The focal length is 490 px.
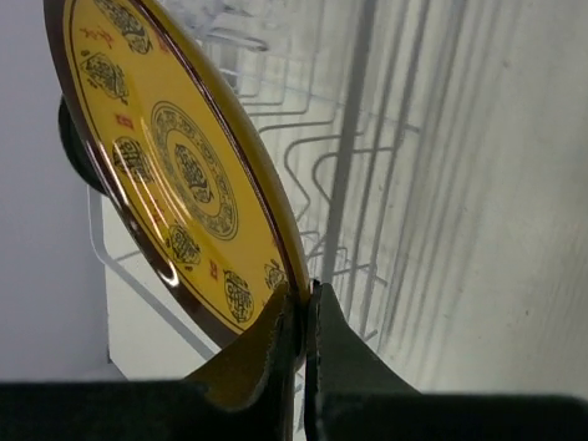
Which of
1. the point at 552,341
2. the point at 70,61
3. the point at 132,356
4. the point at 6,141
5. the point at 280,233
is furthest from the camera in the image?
the point at 132,356

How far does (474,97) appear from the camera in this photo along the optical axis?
0.287 m

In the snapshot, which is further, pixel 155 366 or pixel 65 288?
pixel 65 288

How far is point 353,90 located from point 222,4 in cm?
12.0

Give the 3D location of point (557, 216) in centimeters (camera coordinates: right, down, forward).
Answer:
(14.9, -0.3, 26.2)

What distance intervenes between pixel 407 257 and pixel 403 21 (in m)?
0.161

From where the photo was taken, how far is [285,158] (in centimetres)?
42.7

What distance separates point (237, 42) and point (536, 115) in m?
0.284

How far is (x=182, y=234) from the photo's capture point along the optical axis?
0.692 ft

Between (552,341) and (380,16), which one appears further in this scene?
(380,16)

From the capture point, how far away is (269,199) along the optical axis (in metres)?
0.119

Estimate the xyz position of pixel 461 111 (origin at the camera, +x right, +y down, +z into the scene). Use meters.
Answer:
(0.104, -0.068, 0.295)

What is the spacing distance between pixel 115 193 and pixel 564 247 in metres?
0.237

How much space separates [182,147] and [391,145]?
7.91 inches

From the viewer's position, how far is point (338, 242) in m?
0.399

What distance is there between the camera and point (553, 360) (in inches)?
10.97

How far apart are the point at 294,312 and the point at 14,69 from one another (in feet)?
2.234

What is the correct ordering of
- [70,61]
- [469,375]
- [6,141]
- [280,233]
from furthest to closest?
[6,141] → [469,375] → [70,61] → [280,233]

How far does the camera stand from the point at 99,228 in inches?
31.78

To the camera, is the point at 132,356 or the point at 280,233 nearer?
the point at 280,233

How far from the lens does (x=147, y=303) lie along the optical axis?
715mm

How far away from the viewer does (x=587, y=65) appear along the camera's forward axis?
238mm

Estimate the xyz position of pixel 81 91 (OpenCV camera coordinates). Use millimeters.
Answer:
(-83, -51, 198)
